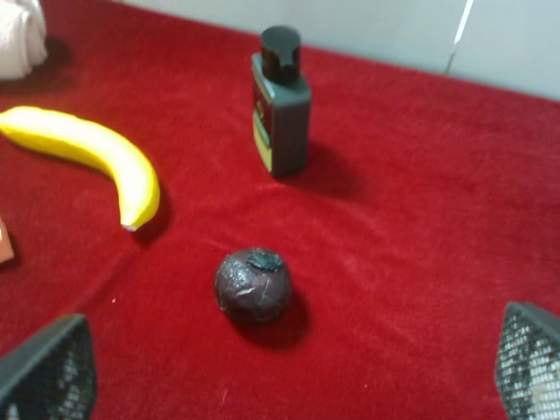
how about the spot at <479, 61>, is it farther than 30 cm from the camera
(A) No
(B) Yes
B
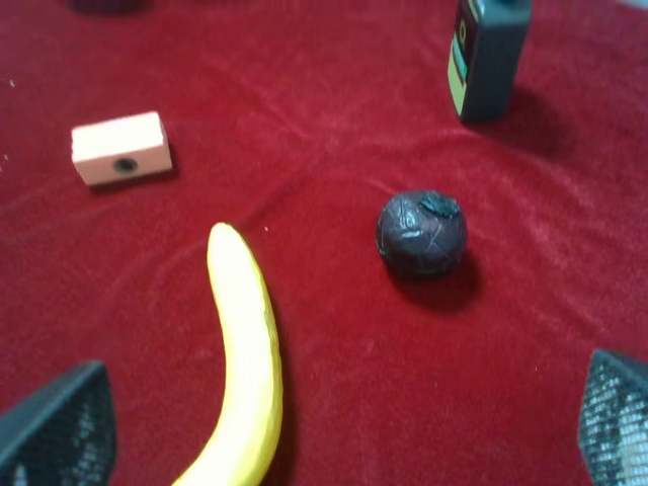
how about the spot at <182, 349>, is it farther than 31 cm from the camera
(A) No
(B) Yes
B
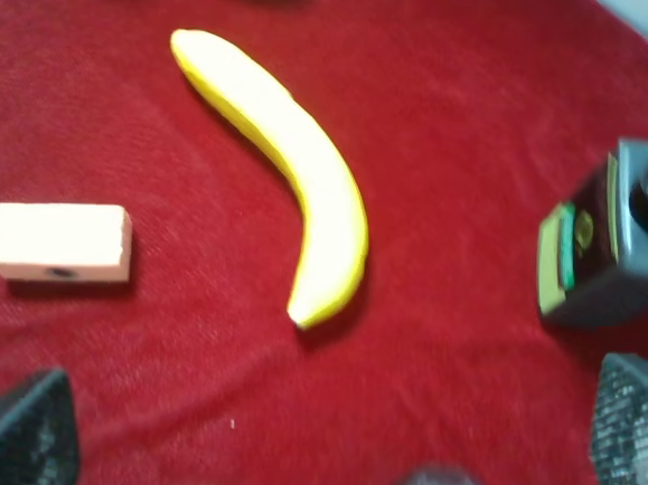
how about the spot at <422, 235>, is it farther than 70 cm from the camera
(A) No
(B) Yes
A
